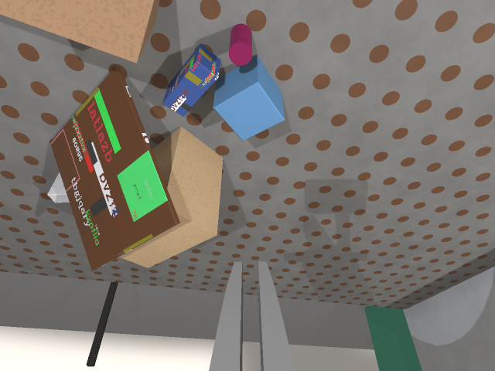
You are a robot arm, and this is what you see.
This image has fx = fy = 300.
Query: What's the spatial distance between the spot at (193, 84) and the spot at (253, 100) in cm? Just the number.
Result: 6
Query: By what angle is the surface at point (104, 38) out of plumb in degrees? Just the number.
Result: 42
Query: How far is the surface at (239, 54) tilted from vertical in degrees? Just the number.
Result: 90
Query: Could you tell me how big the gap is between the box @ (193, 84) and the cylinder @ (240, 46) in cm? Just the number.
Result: 2
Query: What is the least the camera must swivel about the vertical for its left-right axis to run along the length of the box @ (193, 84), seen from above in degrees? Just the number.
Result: 48
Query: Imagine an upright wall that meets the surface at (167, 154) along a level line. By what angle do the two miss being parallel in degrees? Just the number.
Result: 0
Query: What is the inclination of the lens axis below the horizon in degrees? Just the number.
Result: 40
